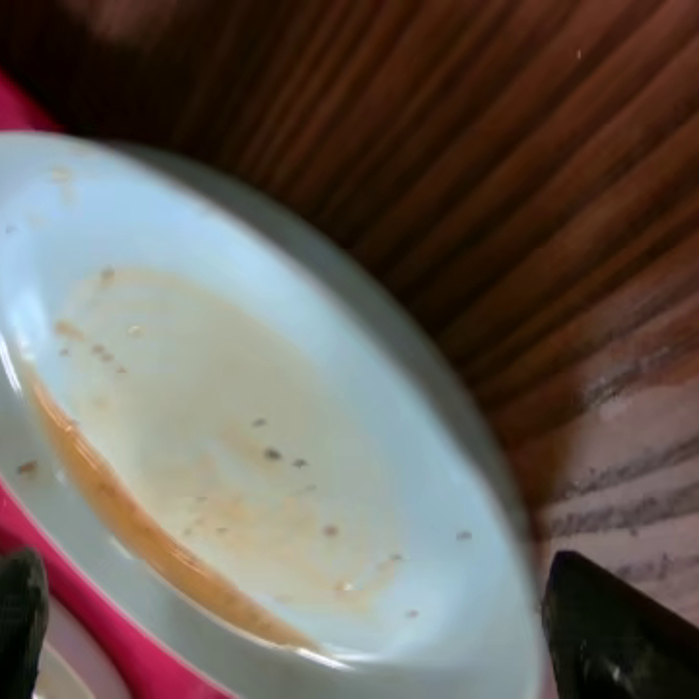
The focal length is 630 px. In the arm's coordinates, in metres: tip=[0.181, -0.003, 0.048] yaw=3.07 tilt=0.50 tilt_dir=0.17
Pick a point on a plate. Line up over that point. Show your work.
Plate: at (226, 410)
Where the gripper would land: (389, 433)
Error right in the image: about -0.039 m
Error up in the image: about -0.008 m (measured in the arm's xy plane; from this camera angle, the point appears above the landing spot)
Image right, in the arm's axes = (cos(yaw), sin(yaw)) = (cos(3.07), sin(3.07)) = (-0.997, 0.072)
Image up, in the arm's axes = (-sin(yaw), cos(yaw)) = (-0.072, -0.997)
Move = error right * image right + error up * image up = -0.039 * (-0.997, 0.072) + (-0.008) * (-0.072, -0.997) = (0.039, 0.005) m
Target = tip + move = (0.181, -0.003) + (0.039, 0.005) = (0.220, 0.002) m
Distance to move = sqrt(0.039^2 + 0.005^2) = 0.039 m
Lined up to begin with (within 0.02 m)? 0.039 >= 0.02, so no
